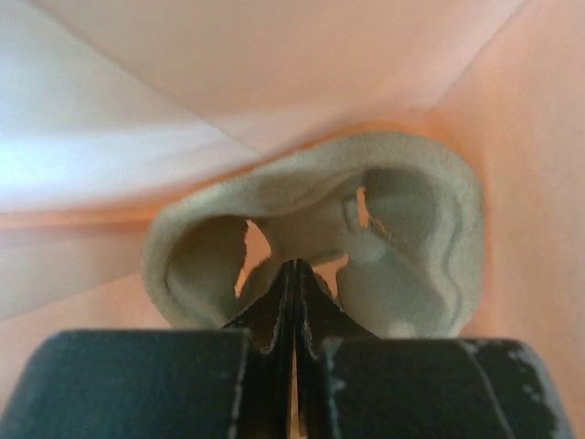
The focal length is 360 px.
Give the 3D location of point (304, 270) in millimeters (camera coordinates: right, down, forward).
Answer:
(2, 17, 126)

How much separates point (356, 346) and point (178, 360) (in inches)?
0.64

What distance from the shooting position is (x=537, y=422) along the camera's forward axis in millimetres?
29

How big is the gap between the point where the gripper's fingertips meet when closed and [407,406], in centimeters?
12.0

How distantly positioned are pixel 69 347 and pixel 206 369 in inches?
0.52

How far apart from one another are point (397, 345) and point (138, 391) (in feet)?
0.08

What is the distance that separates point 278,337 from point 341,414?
0.148ft

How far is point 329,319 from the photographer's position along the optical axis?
0.08 m

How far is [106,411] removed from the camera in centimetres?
3.0

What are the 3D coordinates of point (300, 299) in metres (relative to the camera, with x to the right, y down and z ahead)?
(0.001, 0.021, 0.097)

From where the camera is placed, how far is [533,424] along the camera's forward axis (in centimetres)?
2.9

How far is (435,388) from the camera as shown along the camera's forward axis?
3.1 cm

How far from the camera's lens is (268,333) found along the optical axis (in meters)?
0.07

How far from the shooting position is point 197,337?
3.4cm

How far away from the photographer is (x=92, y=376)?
3.1 centimetres

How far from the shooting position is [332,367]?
33 mm

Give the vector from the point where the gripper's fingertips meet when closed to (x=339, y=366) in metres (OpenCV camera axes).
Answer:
(0.005, -0.005, -0.117)

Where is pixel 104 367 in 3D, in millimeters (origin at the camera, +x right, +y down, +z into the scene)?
(-17, 13, 32)
